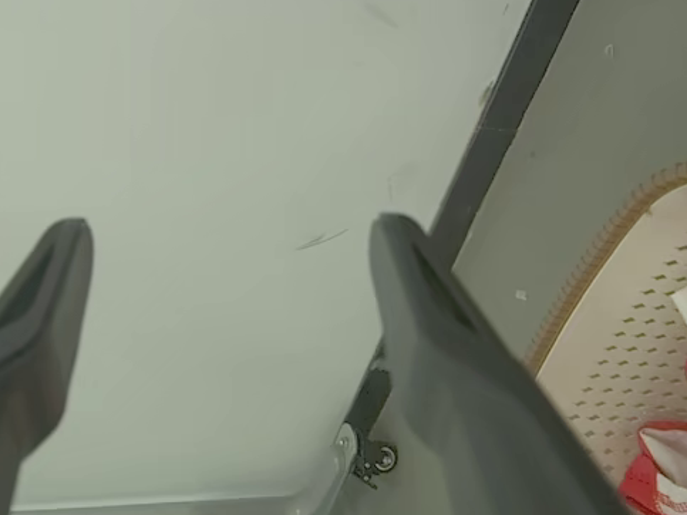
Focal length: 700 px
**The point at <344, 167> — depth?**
About 718 millimetres.

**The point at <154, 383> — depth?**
About 840 millimetres.

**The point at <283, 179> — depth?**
About 702 millimetres.

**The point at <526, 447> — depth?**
About 74 millimetres.

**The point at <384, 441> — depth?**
About 993 millimetres.

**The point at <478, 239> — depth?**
About 819 millimetres.

